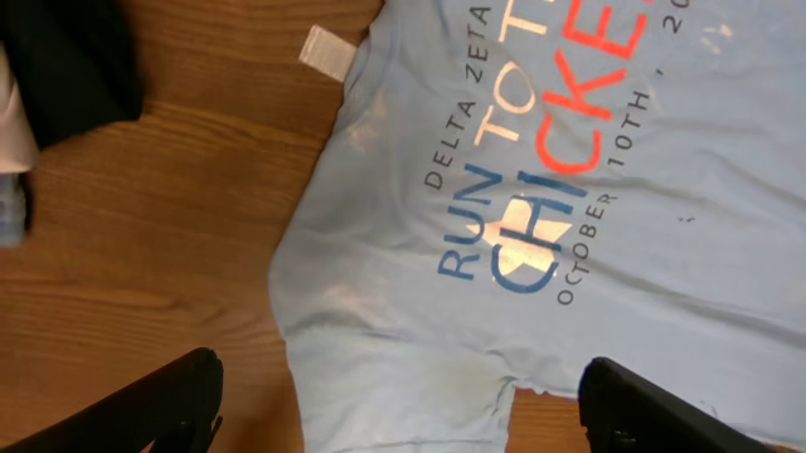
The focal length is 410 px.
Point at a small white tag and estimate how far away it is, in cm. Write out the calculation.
Position in the image: (329, 52)
Opposite edges: (306, 42), (351, 64)
Apparent size = √((351 - 306)² + (64 - 42)²) = 50 px
Actual size ≈ 3.5 cm
Distance = focal length × actual size / apparent size = 410 × 3.5 / 50 = 28.7 cm
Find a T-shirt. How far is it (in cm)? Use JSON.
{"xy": [549, 220], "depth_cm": 33.8}
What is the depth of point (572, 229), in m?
0.341
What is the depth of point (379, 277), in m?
0.347
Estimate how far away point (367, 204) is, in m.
0.327
